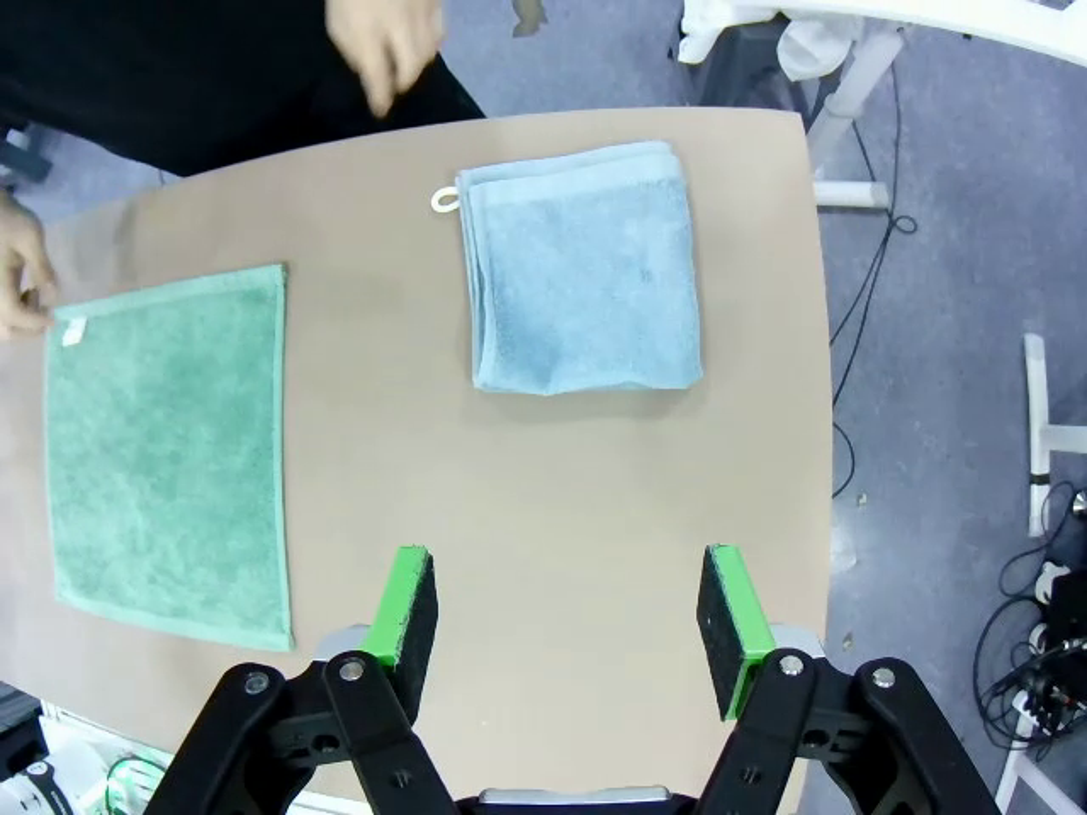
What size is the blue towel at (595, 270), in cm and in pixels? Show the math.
True size: about 16.5 cm
Edges: (468, 281), (692, 263)
Apparent size = sqrt((692 - 468)^2 + (281 - 263)^2) = 225 px
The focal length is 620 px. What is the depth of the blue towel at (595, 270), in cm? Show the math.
Distance = focal length * true size / apparent size = 620 * 16.5 / 225 = 45.5 cm
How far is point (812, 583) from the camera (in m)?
0.432
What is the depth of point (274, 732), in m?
0.088
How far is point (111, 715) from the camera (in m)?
0.523
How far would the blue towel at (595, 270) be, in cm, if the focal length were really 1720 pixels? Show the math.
Distance = focal length * true size / apparent size = 1720 * 16.5 / 225 = 126.1 cm
